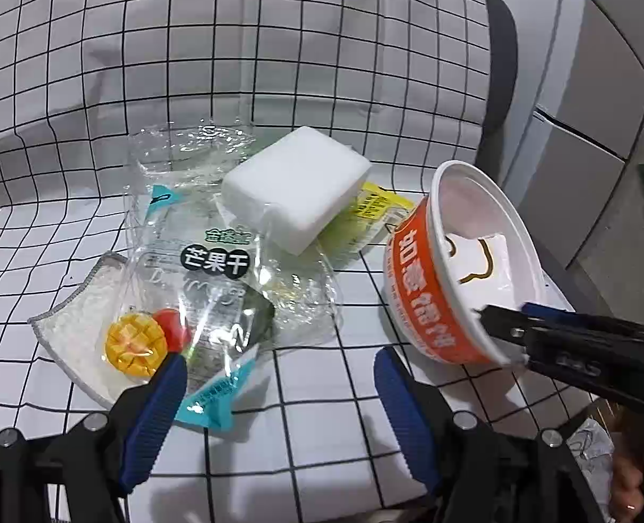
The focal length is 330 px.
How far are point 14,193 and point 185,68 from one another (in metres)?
0.269

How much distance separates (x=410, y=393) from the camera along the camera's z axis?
0.087 m

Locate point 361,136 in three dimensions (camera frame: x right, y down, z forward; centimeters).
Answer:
(5.1, -15.4, 38.4)

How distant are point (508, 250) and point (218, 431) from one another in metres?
0.247

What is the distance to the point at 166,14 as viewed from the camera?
9.07 inches

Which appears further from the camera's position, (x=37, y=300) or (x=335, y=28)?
(x=335, y=28)

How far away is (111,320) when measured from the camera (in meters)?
0.167

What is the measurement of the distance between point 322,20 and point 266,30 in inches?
2.57

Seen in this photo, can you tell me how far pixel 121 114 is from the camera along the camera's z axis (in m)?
0.271

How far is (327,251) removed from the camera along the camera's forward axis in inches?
11.54

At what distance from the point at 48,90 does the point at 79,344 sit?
0.271 m

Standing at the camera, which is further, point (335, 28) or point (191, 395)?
point (335, 28)

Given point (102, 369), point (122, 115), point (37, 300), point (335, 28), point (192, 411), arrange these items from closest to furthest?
1. point (192, 411)
2. point (102, 369)
3. point (37, 300)
4. point (122, 115)
5. point (335, 28)

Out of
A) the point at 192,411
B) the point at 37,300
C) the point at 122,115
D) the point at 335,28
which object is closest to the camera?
the point at 192,411

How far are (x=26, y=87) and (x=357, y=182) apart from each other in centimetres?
35.9

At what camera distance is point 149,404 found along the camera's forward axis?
74mm

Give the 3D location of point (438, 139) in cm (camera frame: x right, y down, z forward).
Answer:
(16.2, -16.5, 40.8)

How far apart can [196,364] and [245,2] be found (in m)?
0.337

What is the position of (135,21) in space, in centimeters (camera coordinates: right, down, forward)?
(-17.3, -24.5, 22.1)

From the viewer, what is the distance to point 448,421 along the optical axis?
0.075 metres

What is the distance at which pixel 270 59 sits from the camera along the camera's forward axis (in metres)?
0.299

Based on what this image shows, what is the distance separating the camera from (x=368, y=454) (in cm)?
16.2

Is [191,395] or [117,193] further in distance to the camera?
[117,193]
